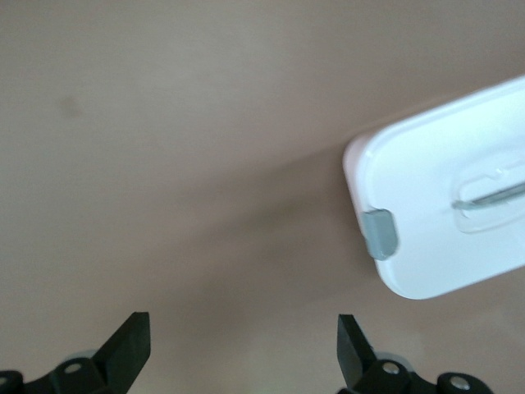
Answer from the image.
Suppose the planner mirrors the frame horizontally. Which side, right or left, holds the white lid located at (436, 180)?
Left

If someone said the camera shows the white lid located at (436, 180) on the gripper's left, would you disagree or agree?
Disagree

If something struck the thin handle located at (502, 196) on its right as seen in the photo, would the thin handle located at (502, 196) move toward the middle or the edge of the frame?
The middle

